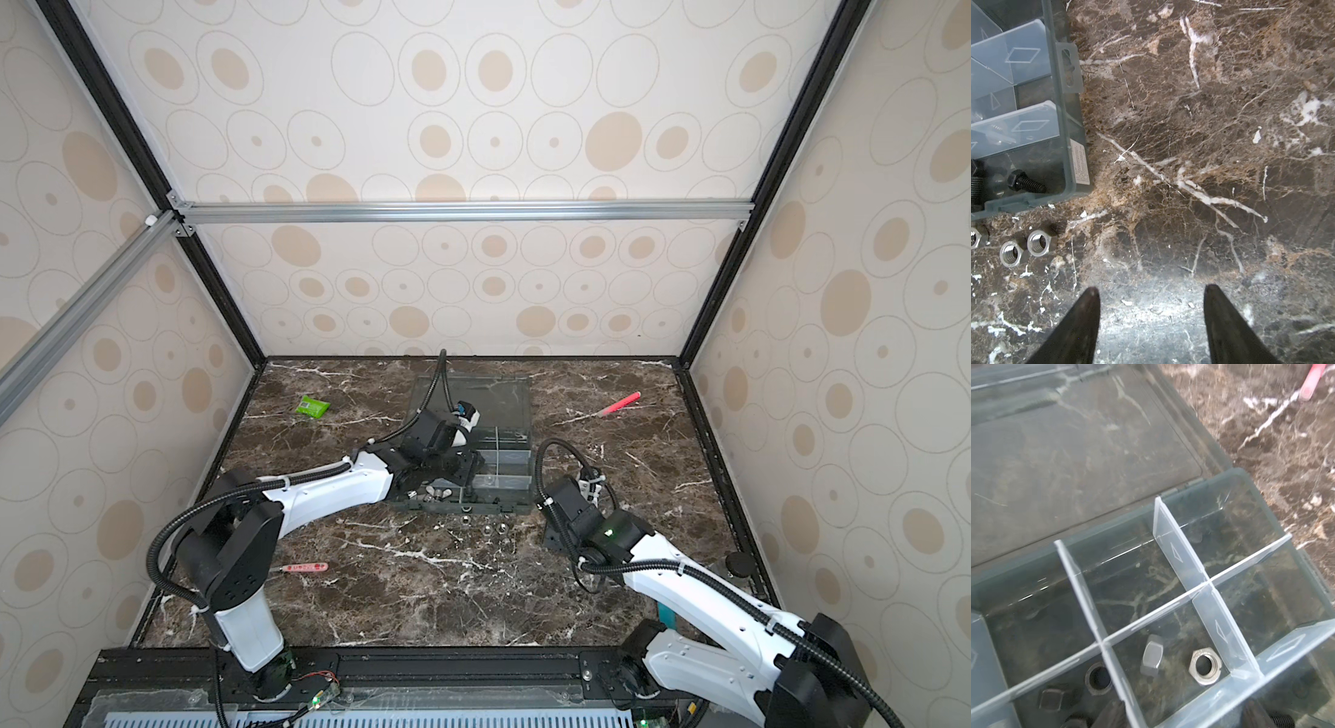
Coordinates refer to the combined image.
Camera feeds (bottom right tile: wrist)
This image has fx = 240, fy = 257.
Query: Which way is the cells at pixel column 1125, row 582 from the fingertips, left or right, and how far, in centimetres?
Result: 4.6 cm left
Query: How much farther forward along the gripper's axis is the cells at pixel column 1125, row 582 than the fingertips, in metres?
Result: ~0.116 m
